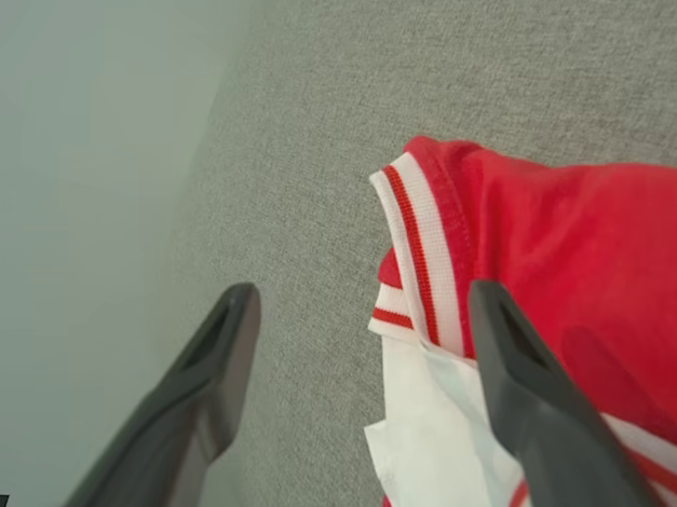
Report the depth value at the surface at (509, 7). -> 9 inches
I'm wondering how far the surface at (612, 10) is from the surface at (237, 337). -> 7 inches
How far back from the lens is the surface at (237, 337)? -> 3 inches
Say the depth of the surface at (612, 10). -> 7 inches
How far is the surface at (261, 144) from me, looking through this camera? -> 15 inches
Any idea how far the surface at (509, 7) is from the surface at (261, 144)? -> 8 inches
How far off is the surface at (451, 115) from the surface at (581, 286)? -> 5 inches
